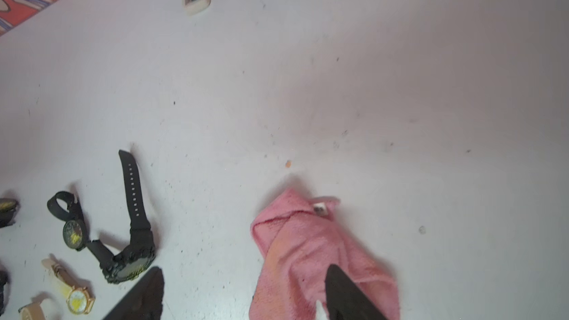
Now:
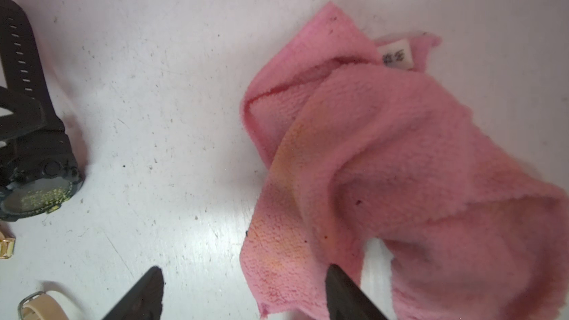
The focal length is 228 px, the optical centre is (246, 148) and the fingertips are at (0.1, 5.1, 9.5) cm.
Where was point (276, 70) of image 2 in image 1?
[267, 213]
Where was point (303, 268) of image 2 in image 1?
out of view
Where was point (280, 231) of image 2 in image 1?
[271, 296]
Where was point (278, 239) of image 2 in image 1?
[270, 301]
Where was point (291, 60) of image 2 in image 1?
[272, 210]
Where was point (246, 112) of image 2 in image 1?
[253, 230]
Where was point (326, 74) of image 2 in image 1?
[288, 216]
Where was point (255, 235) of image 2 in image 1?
[257, 298]
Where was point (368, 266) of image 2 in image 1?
[318, 318]
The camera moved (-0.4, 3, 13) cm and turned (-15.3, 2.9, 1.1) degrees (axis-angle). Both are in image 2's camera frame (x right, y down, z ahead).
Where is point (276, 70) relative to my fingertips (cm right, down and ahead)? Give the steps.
In image 1: (267, 213)
Lens distortion: small, but non-square pixels can throw off triangulation
Depth ≈ 11.0 cm
Right of the camera ≈ 1.5 cm
Down from the camera ≈ -3.5 cm
Offset = (right, down, depth) − fingertips = (1.5, -3.5, 11.0) − (0.1, 5.1, 9.5) = (1.4, -8.6, 1.5) cm
Between the fingers? no
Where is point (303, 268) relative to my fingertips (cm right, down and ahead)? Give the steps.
In image 1: out of view, so can't triangulate
Depth ≈ 11.7 cm
Right of the camera ≈ 3.0 cm
Down from the camera ≈ 5.7 cm
Offset = (right, down, depth) − fingertips = (3.0, 5.7, 11.7) − (0.1, 5.1, 9.5) = (2.9, 0.6, 2.2) cm
Between the fingers? no
